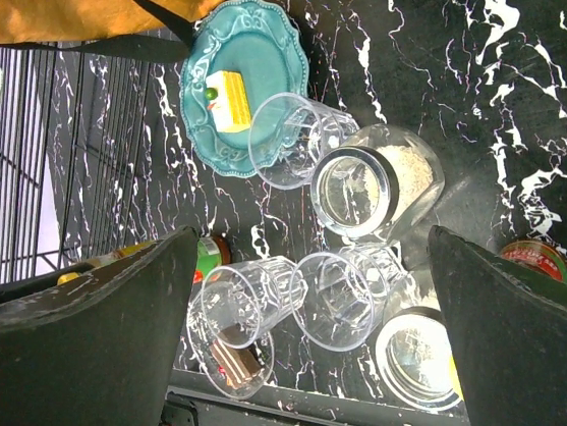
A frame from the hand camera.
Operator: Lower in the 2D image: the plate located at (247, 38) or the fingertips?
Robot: the fingertips
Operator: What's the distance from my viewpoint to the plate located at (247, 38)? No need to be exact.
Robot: 0.47 m
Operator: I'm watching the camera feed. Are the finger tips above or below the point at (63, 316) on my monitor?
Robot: above
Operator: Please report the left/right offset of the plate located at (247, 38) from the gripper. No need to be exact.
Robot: 0.08 m left
